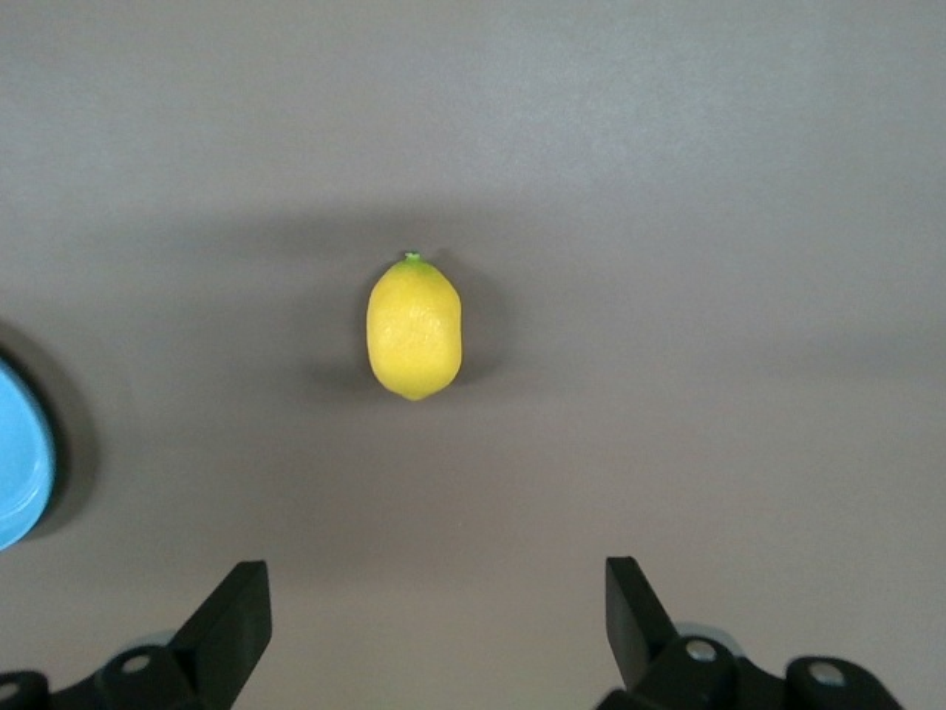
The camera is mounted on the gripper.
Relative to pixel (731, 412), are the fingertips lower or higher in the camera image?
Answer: Lower
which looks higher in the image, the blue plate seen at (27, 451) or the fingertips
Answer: The blue plate seen at (27, 451)
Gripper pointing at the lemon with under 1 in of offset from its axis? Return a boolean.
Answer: False
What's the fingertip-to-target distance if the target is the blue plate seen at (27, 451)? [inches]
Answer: 16.4
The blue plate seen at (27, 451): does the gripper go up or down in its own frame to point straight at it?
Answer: down
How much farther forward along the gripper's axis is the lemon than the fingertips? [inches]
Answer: 7.3
